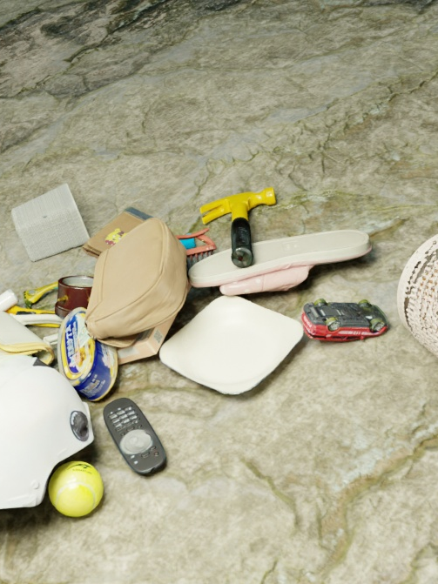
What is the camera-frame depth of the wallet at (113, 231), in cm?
138.6
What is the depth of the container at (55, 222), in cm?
141.5
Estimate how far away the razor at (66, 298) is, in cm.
131.3
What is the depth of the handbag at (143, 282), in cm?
113.0
